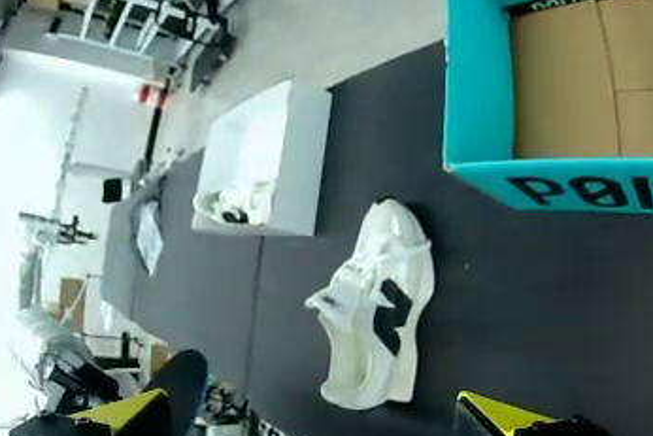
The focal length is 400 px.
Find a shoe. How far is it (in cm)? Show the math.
Location: (372, 302)
Opposite edges: (347, 408), (388, 201)
Size in the image = √((388 − 347)² + (408 − 201)²) = 211 px
Real size ≈ 28.2 cm
Depth = focal length × real size ÷ size in the image = 400 × 28.2 ÷ 211 = 53.5 cm
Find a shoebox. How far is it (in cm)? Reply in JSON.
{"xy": [589, 29], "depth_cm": 34.6}
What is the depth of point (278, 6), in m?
2.819
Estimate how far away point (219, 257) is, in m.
1.056
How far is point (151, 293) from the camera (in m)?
1.555
